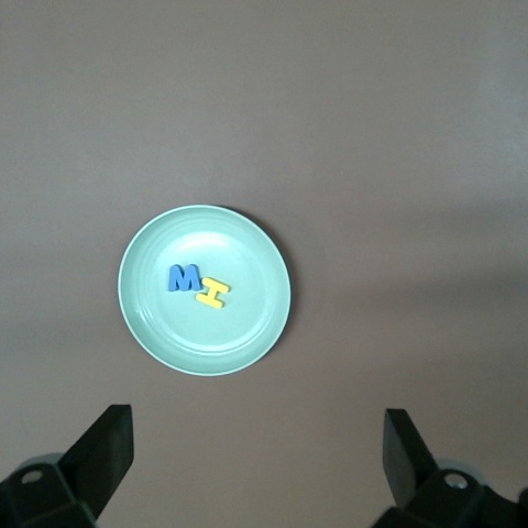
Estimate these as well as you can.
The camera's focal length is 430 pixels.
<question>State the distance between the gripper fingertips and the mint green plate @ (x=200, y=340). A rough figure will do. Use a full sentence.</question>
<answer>Right now, the mint green plate @ (x=200, y=340) is 364 millimeters from the gripper tips.</answer>
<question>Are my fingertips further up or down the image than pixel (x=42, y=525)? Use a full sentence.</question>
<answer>In the image, the fingertips appear further up.</answer>
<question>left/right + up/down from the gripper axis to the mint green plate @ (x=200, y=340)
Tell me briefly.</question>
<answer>It's 94 millimeters to the left and 55 millimeters down.</answer>
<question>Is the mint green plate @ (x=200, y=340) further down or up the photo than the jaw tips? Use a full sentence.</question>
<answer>The mint green plate @ (x=200, y=340) is further up in the photo.</answer>
